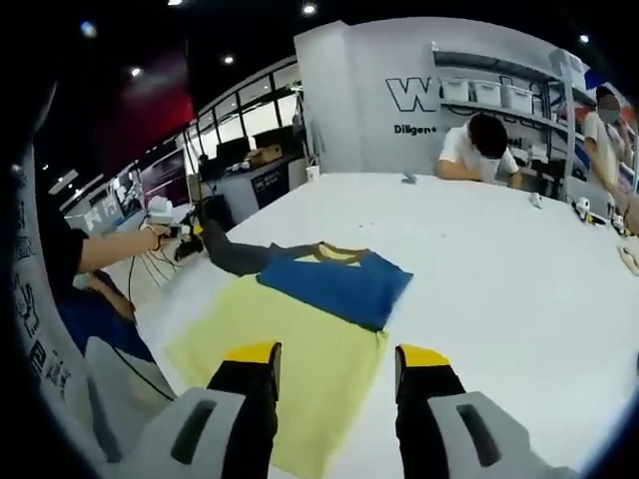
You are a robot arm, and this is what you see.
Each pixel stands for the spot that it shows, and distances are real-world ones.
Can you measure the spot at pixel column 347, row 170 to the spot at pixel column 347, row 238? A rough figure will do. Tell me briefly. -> 2324mm
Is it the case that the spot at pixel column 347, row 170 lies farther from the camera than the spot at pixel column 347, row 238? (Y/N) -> Y
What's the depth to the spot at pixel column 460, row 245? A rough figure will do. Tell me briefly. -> About 445mm from the camera.
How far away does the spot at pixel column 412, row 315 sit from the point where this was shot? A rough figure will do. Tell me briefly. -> Around 316mm.
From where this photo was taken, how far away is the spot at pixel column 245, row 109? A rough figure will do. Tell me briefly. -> Close to 3389mm.
